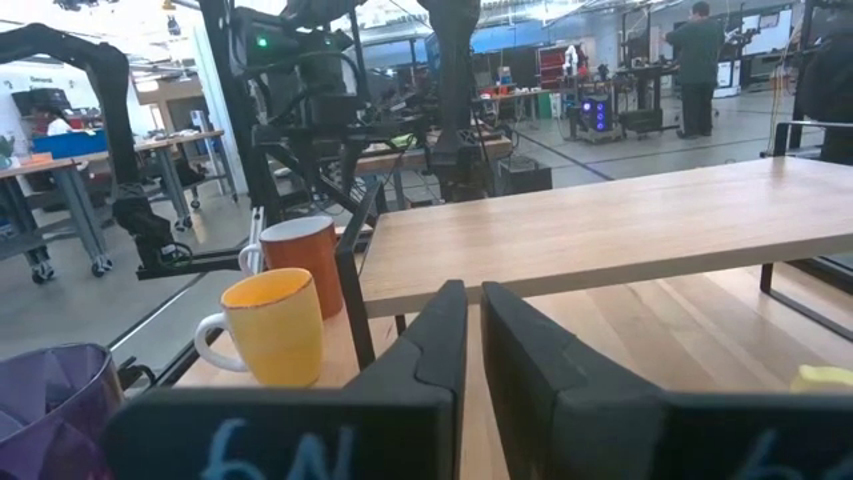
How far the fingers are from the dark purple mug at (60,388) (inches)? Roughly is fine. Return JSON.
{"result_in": 10}
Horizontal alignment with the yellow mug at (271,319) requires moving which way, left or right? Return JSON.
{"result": "left"}
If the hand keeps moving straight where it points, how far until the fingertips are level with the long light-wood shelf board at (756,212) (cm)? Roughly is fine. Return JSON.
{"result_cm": 18}
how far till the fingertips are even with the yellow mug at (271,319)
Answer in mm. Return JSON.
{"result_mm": 236}
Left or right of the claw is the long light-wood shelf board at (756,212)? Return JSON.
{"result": "right"}
